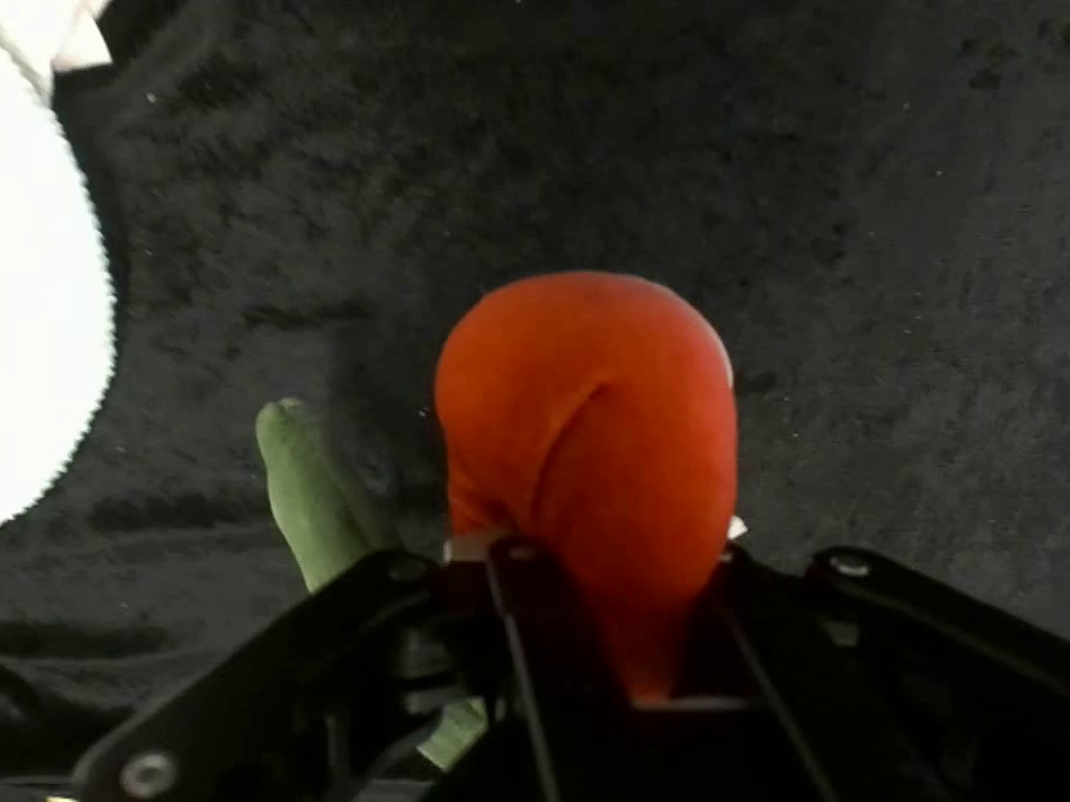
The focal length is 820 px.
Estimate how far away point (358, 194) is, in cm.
29.9
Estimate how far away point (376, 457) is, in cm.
33.2
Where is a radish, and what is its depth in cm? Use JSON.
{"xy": [591, 413], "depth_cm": 12.7}
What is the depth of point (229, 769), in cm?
8.4
